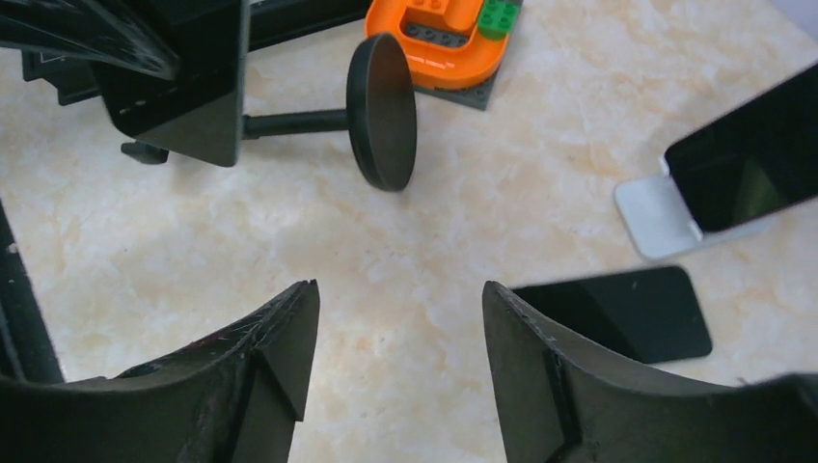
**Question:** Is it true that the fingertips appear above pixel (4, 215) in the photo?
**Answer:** no

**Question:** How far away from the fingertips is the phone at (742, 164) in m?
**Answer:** 0.252

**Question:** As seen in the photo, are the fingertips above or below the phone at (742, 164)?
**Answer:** below

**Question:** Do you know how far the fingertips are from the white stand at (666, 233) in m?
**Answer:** 0.273

